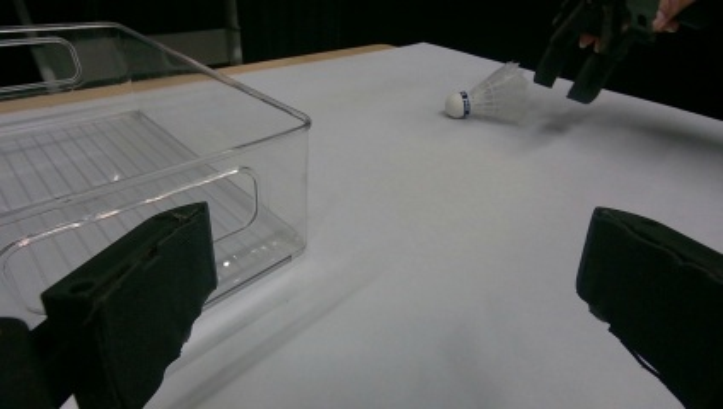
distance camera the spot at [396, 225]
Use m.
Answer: Roughly 0.238 m from the viewpoint.
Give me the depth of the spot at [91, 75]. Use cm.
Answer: It's roughly 32.7 cm from the lens.
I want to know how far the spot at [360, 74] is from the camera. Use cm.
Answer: About 50.2 cm from the camera.
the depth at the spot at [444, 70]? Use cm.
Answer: I'd say 54.5 cm.
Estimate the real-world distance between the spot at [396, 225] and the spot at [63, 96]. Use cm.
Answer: Straight line: 32.6 cm.
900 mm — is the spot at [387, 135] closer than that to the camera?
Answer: Yep
